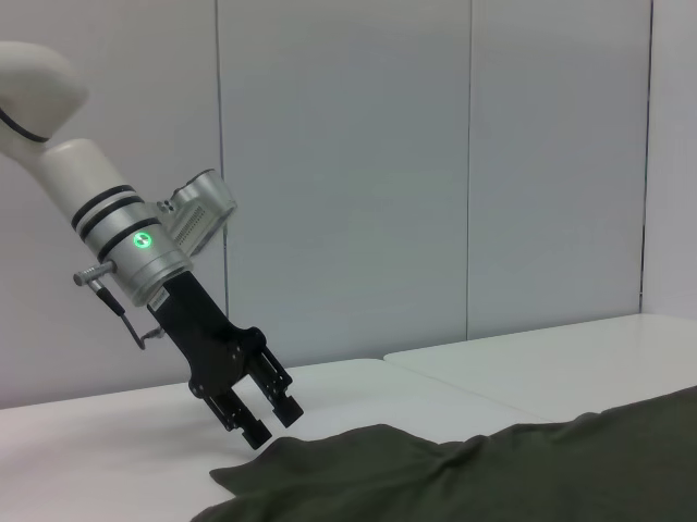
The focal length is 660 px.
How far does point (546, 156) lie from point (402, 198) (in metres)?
0.297

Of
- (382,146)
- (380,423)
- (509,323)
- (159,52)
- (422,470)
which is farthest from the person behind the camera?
(509,323)

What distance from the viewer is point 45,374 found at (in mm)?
773

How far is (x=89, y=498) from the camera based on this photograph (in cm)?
51.0

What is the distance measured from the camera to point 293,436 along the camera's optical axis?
0.633 meters

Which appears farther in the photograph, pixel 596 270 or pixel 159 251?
pixel 596 270

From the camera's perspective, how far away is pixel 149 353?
83.1cm

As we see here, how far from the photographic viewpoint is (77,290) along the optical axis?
78.2cm

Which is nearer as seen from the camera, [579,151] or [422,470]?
[422,470]

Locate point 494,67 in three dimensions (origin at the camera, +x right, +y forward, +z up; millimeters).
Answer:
(221, 1046, 307)

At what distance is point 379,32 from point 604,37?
1.506 feet

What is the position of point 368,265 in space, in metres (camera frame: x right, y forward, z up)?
(0.020, 0.973, -0.005)

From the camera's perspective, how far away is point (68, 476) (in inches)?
21.69

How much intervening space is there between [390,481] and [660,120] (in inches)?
39.07

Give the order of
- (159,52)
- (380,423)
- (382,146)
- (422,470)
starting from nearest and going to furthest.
1. (422,470)
2. (380,423)
3. (159,52)
4. (382,146)

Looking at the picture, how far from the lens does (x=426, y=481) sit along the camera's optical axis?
0.500 meters

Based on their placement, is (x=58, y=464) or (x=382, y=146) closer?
(x=58, y=464)

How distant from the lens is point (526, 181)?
1.108m

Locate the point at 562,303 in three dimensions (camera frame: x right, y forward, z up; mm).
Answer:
(369, 1180, -74)

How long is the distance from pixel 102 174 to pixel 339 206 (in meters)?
0.429

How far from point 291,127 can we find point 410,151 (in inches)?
7.66

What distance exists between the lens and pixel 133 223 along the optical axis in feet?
1.791

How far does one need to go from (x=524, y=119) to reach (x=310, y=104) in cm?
38.8
